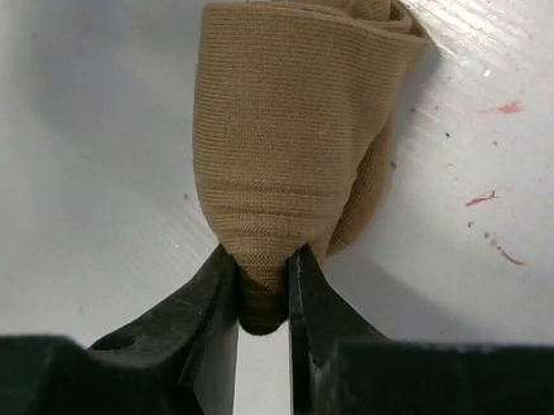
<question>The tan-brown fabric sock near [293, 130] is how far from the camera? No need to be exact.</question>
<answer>122 millimeters</answer>
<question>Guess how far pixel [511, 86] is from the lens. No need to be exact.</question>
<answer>137 millimeters</answer>
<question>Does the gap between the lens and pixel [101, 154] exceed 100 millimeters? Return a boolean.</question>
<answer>true</answer>
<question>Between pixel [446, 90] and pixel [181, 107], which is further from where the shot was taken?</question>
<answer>pixel [181, 107]</answer>
